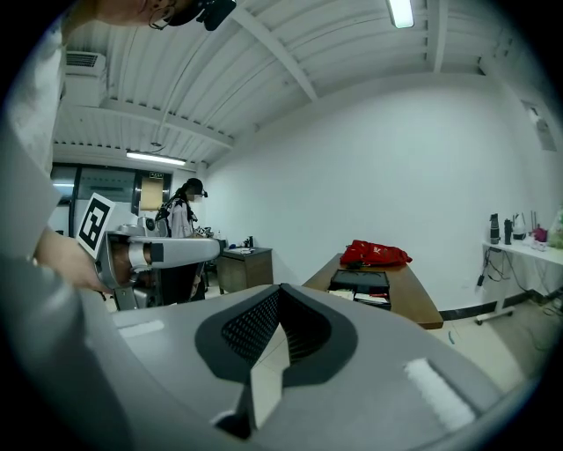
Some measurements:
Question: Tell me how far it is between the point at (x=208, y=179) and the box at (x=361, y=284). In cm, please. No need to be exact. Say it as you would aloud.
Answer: Three hundred seventy-five centimetres

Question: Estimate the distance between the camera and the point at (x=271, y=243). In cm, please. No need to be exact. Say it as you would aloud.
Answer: One hundred eighty-six centimetres

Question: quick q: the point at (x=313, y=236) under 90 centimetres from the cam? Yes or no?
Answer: No

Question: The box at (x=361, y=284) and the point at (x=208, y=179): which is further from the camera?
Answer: The point at (x=208, y=179)

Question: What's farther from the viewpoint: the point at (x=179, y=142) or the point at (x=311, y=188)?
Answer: The point at (x=179, y=142)

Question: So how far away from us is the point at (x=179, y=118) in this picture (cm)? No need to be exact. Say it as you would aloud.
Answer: One hundred fifty-one centimetres

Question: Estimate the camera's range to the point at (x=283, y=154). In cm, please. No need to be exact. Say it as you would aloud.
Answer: One hundred seventy centimetres

